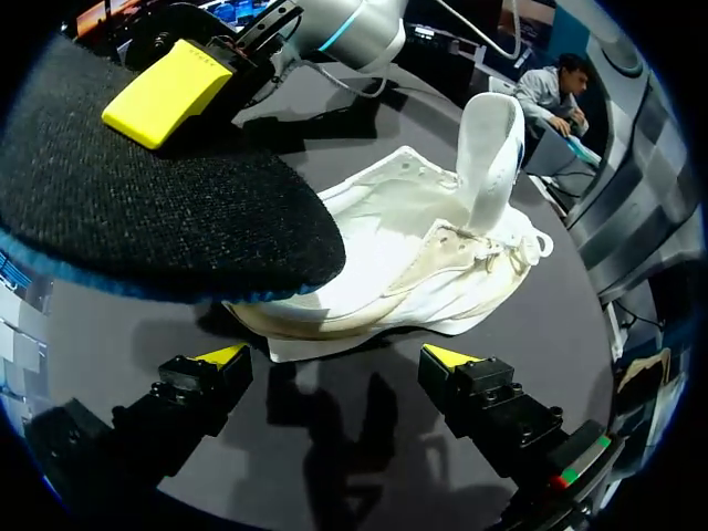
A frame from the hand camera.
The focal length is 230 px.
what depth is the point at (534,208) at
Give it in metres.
Approx. 0.277 m.
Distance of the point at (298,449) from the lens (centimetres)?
Approx. 14.0 cm.
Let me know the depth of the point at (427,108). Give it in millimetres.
Approx. 405 mm.
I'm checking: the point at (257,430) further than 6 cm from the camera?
Yep.
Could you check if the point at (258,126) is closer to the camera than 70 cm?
Yep.
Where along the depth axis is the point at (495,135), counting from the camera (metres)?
Approx. 0.094 m.
